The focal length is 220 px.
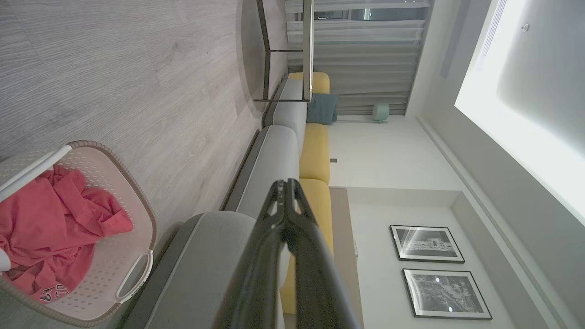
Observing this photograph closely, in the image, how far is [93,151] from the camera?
37.3cm

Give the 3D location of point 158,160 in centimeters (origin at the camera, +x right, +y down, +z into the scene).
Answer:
(-43.1, 1.3, 72.2)

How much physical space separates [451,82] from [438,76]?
0.436 meters

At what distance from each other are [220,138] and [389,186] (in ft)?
7.186

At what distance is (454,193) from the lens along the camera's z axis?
2601 mm

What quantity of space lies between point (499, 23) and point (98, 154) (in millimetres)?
4054

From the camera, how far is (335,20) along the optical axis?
12.019 feet

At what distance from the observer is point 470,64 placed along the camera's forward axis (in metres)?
2.902

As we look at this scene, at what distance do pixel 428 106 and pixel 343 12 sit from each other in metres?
2.292

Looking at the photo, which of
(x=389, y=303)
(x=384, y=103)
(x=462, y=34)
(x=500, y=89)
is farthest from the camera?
(x=384, y=103)

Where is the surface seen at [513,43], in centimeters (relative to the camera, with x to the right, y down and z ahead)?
(260.0, -131.7, 244.0)

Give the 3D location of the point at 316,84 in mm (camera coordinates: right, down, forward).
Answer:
(365, -1021, 3170)

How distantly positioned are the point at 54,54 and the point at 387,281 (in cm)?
241.0

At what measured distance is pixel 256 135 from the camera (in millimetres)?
1915

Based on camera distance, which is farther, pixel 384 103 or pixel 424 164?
pixel 384 103

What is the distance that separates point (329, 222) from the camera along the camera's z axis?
1.944 m

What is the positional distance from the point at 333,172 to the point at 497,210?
181.4 cm

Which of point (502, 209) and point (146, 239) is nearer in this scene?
point (146, 239)

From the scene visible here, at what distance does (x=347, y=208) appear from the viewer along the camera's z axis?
2.404 metres

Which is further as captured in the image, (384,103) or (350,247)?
(384,103)

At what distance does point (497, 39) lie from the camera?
265.1 centimetres

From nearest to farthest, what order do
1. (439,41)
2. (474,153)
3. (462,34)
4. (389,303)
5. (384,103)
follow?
(389,303) → (474,153) → (462,34) → (439,41) → (384,103)

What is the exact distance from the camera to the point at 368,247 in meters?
2.233
